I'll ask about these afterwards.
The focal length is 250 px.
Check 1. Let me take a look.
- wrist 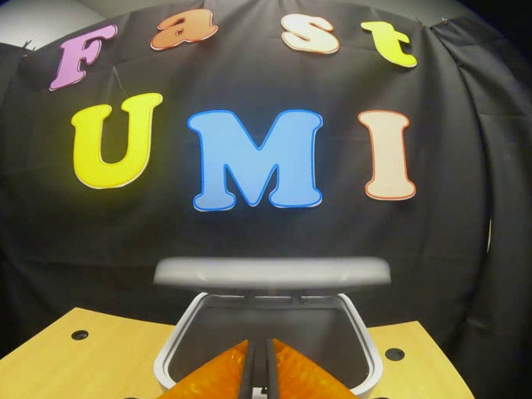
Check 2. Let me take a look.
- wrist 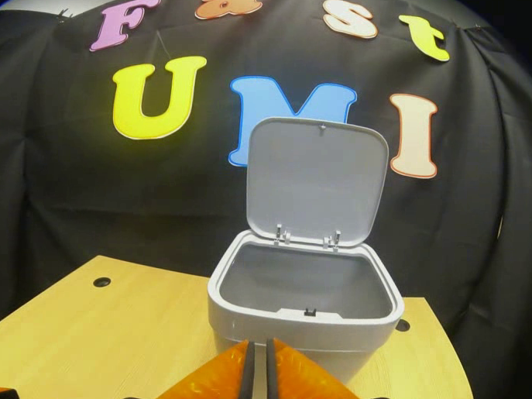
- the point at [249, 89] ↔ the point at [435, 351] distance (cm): 90.1
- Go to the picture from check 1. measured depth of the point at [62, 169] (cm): 55.1
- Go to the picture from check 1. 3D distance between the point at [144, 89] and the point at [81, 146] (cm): 25.2
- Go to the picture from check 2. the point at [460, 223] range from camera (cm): 63.6
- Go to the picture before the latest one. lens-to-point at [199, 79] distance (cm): 59.6
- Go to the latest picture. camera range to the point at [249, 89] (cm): 61.2
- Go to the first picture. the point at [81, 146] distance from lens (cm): 55.4
